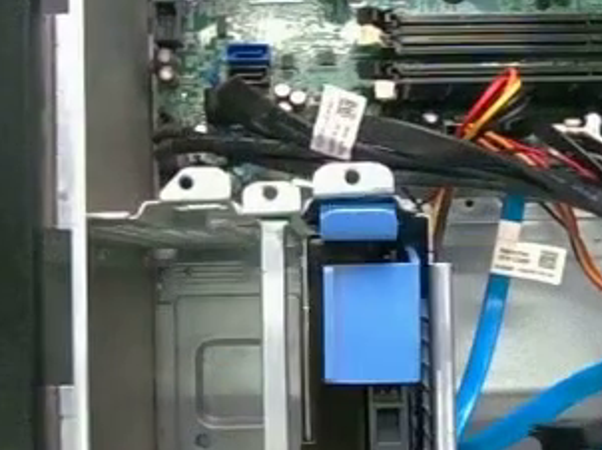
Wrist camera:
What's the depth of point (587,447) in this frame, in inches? It's roughly 6.9 inches from the lens.
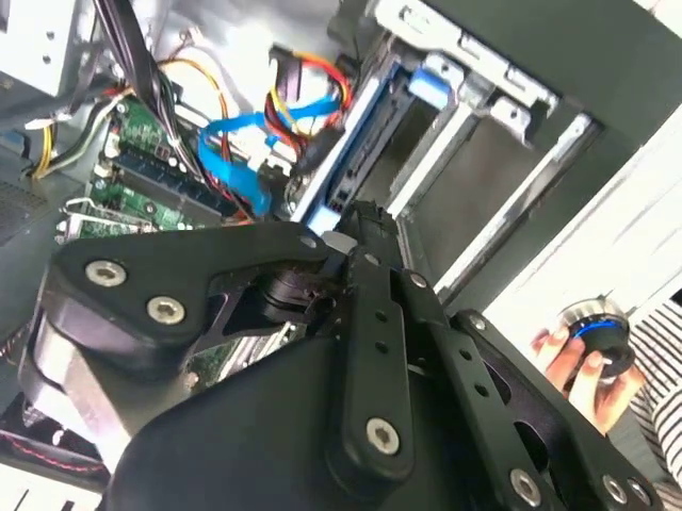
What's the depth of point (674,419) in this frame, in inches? It's roughly 21.5 inches from the lens.
